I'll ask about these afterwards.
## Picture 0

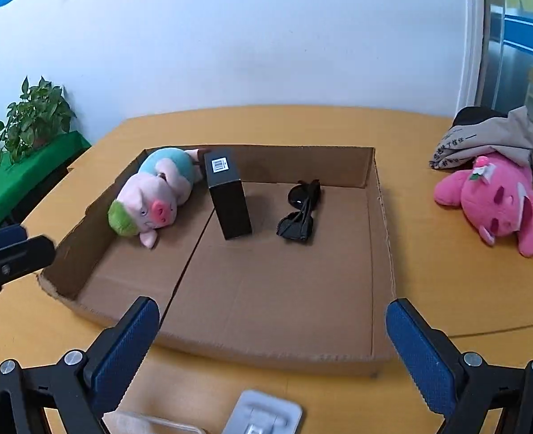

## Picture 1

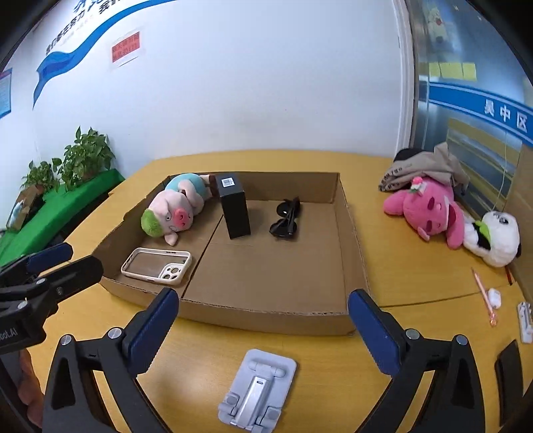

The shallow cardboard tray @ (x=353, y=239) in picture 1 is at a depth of 27.4 cm.
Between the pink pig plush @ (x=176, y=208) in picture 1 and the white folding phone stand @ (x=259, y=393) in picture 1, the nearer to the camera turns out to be the white folding phone stand.
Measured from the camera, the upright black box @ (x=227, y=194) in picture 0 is 35.8 cm away.
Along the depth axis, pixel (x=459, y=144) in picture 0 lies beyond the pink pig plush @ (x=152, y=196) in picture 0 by 6.1 cm.
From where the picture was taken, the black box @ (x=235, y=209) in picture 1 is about 36.4 cm away.
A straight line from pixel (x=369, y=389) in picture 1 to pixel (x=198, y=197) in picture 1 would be 46.5 cm long.
